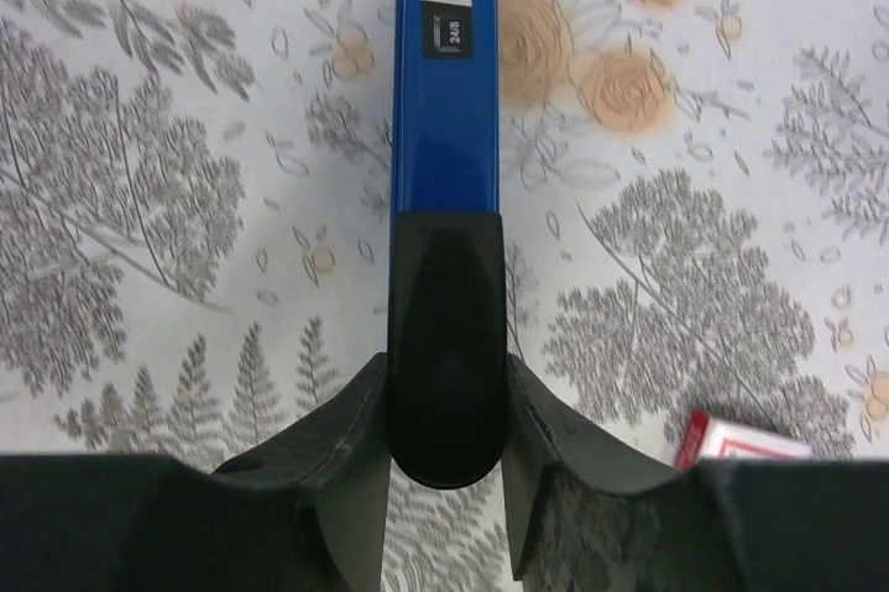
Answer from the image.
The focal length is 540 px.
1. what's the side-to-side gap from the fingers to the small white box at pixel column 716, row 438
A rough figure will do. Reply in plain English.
The off-center distance of the small white box at pixel column 716, row 438 from the gripper centerline is 9 centimeters to the right.
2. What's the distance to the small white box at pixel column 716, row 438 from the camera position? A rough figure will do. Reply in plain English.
Relative to the camera, the small white box at pixel column 716, row 438 sits at a depth of 17 centimeters.
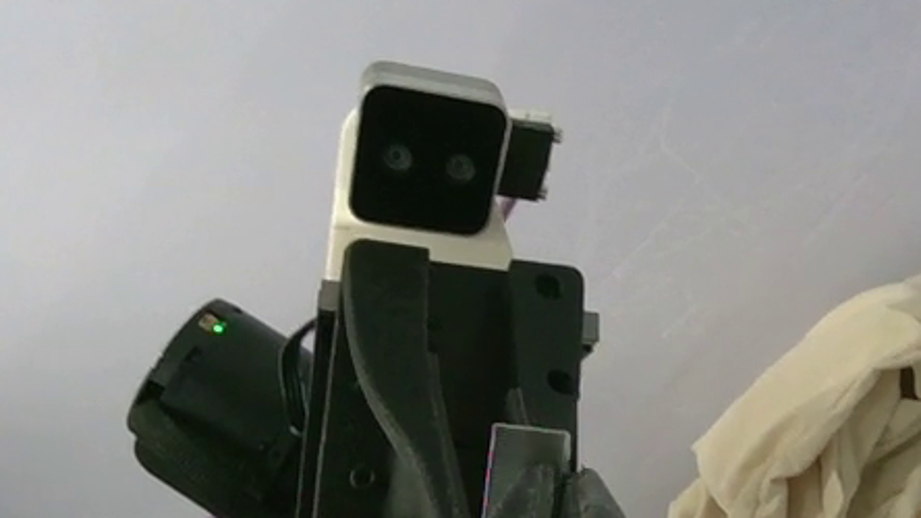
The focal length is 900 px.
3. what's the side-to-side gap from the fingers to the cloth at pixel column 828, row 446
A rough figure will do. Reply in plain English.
The off-center distance of the cloth at pixel column 828, row 446 from the gripper centerline is 16 centimeters to the right.
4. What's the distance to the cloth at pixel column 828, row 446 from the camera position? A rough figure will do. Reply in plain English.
Relative to the camera, the cloth at pixel column 828, row 446 sits at a depth of 55 centimeters.
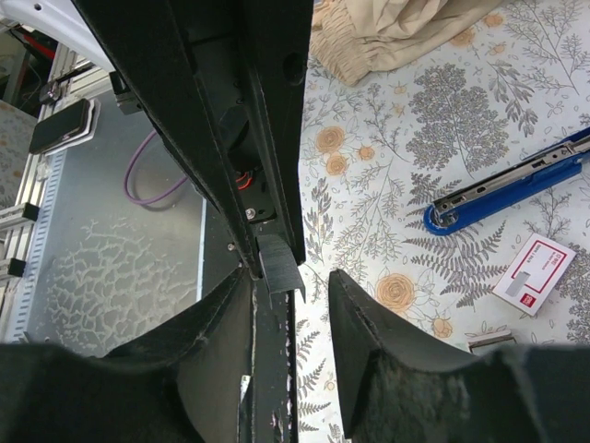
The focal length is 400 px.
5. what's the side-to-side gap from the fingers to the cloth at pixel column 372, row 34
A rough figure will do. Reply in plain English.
The off-center distance of the cloth at pixel column 372, row 34 from the gripper centerline is 10 centimeters to the right.
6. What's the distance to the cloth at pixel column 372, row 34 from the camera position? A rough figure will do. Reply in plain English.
Relative to the camera, the cloth at pixel column 372, row 34 sits at a depth of 49 centimeters.
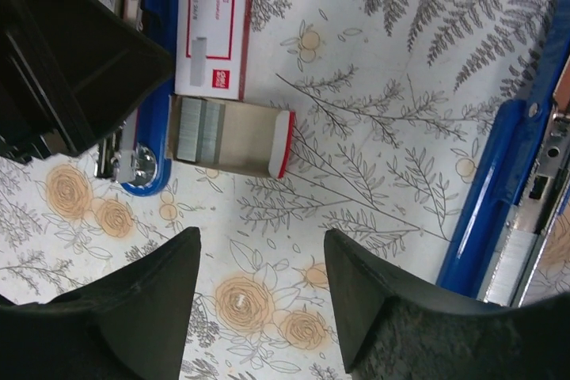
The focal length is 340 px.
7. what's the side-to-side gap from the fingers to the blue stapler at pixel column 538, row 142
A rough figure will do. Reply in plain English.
The off-center distance of the blue stapler at pixel column 538, row 142 from the gripper centerline is 12 centimeters to the right.
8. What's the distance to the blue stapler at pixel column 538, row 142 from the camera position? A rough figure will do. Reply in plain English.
Relative to the camera, the blue stapler at pixel column 538, row 142 sits at a depth of 14 centimeters.
